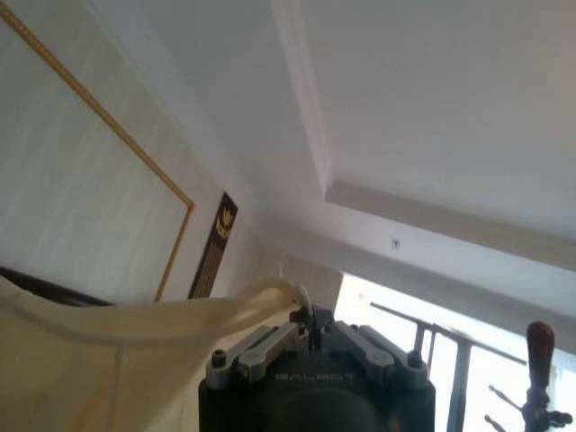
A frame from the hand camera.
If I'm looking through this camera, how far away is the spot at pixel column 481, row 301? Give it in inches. 121.2
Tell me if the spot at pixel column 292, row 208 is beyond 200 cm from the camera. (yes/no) Yes.
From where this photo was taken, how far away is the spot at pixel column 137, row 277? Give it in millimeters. 2199
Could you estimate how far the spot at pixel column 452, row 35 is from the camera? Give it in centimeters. 134.8
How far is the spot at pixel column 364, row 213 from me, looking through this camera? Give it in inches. 110.0
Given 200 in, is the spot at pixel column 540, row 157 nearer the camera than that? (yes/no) Yes.
